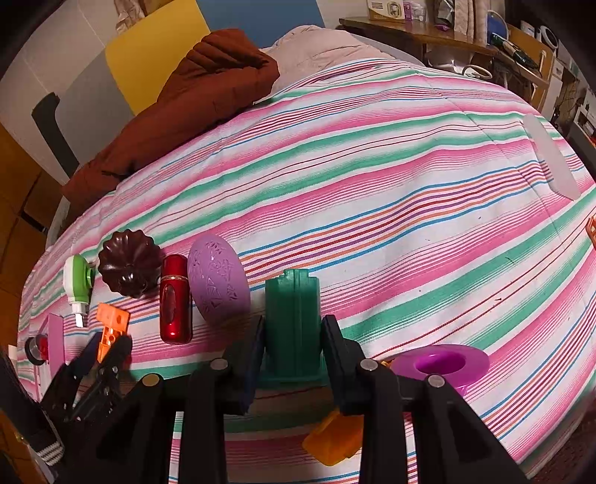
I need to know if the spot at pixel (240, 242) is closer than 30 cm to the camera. yes
